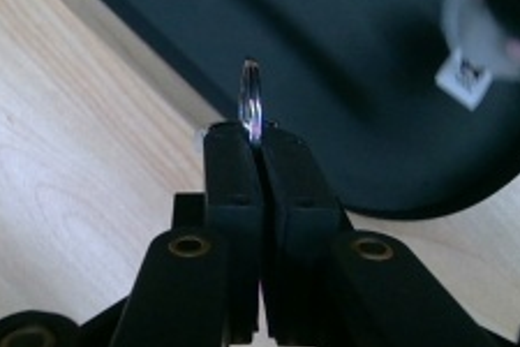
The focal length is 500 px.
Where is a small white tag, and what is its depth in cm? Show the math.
Pixel: (463, 79)
Opposite edges: (445, 65), (484, 94)
Span in the image = sqrt((484 - 445)^2 + (94 - 65)^2) = 49 px
Real span ≈ 2.4 cm
Depth = focal length * real span / span in the image = 500 * 2.4 / 49 = 24.5 cm
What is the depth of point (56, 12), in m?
0.260
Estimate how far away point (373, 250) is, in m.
0.074
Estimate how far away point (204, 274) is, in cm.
6.7
